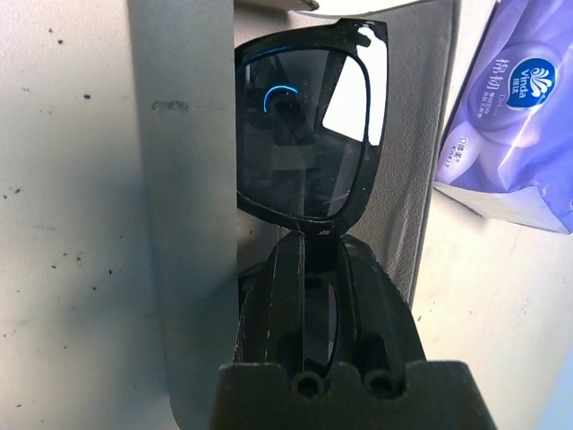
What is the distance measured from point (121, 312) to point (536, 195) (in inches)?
8.09

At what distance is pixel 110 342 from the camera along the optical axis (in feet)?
0.400

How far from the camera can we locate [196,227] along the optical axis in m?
0.103

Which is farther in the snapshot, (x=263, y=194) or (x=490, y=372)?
(x=490, y=372)

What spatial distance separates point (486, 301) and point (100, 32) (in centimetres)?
39.1

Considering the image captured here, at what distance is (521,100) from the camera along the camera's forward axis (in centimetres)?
18.3

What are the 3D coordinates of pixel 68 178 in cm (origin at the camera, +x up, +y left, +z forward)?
(1.0, 6.2, 10.0)

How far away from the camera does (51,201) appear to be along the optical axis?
0.099 metres

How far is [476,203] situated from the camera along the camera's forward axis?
0.235 meters

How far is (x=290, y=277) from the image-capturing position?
0.316 ft

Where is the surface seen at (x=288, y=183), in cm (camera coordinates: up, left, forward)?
(1.0, -0.2, 11.5)

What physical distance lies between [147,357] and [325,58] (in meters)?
0.123

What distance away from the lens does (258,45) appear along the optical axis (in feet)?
0.333

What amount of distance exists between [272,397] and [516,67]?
0.213 meters

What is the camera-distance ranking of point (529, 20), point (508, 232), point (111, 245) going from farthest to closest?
point (508, 232) > point (529, 20) > point (111, 245)

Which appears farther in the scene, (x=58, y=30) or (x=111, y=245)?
(x=111, y=245)

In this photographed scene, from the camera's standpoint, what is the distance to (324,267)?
0.400ft
